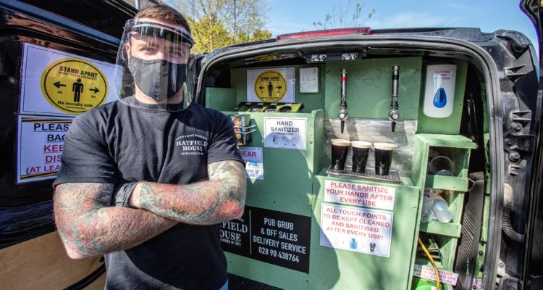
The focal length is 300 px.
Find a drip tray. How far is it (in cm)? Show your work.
Pixel: (367, 175)
Edges: (326, 172), (401, 179)
Apparent span = sqrt((401 - 326)**2 + (179 - 172)**2) = 75 px
True span ~ 32.1 cm
Distance from the camera = focal length * true span / apparent span = 300 * 32.1 / 75 = 128.4 cm
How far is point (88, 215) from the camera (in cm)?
79.1
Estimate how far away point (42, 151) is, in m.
1.014
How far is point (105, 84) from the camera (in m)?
1.190
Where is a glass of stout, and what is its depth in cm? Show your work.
Pixel: (339, 154)
Edges: (337, 172), (340, 139)
Apparent span = sqrt((340 - 337)**2 + (172 - 139)**2) = 33 px
True span ~ 14.6 cm
Distance from the camera = focal length * true span / apparent span = 300 * 14.6 / 33 = 132.7 cm
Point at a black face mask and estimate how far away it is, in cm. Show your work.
Pixel: (158, 77)
Edges: (128, 67), (184, 82)
Apparent span = sqrt((184 - 128)**2 + (82 - 67)**2) = 58 px
True span ~ 18.1 cm
Distance from the camera = focal length * true span / apparent span = 300 * 18.1 / 58 = 93.6 cm
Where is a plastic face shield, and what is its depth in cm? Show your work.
Pixel: (155, 66)
Edges: (147, 18), (161, 110)
Apparent span = sqrt((161 - 147)**2 + (110 - 18)**2) = 93 px
True span ~ 29.7 cm
Distance from the camera = focal length * true span / apparent span = 300 * 29.7 / 93 = 95.8 cm
